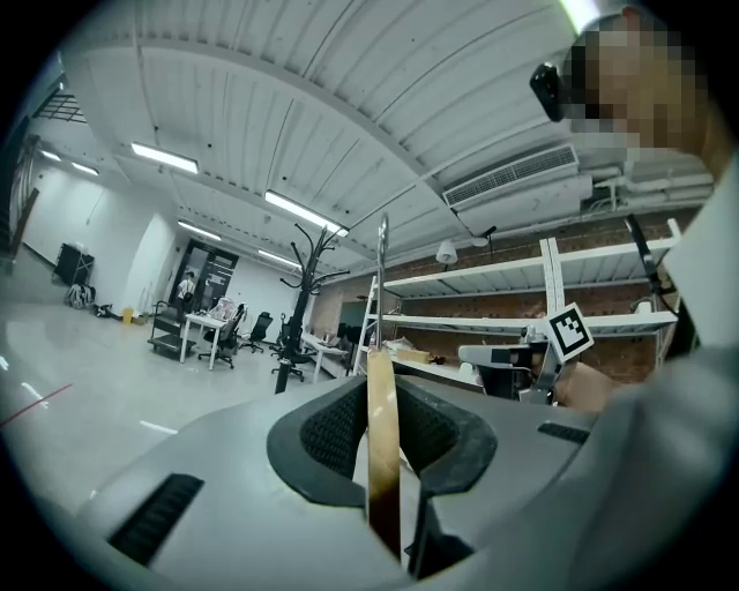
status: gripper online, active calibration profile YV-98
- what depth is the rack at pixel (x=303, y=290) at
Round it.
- 0.9 m
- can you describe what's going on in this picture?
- a gripper with dark textured pads is holding a pale wooden piece with a metal hook on top, and someone with a blurred face is close by on the right. behind it there are white shelves against a brick wall, a black coat stand, and some desks and office chairs. another person is standing near the door at the far end.
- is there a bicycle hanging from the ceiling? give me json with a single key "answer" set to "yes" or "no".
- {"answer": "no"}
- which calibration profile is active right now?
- the active calibration profile is YV-98.
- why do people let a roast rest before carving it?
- resting lets the juices settle back into the meat so less runs out when you cut it.
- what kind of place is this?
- it looks like a big indoor workspace or office with a shiny pale floor and a white ribbed ceiling.
